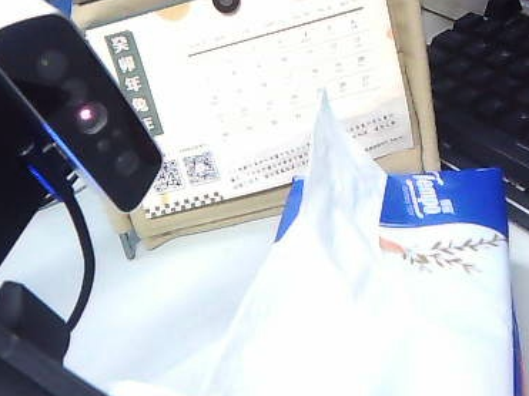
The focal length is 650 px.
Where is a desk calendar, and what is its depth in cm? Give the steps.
Position in the image: (223, 87)
Endpoints: (236, 12), (286, 181)
Size in pixels = sqrt((286 - 236)^2 + (181 - 12)^2) = 176 px
Physical size: about 9.8 cm
Depth = focal length * physical size / size in pixels = 650 * 9.8 / 176 = 36.2 cm
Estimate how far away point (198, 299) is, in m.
0.339
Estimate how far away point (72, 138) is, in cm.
17.9
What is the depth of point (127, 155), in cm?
19.2
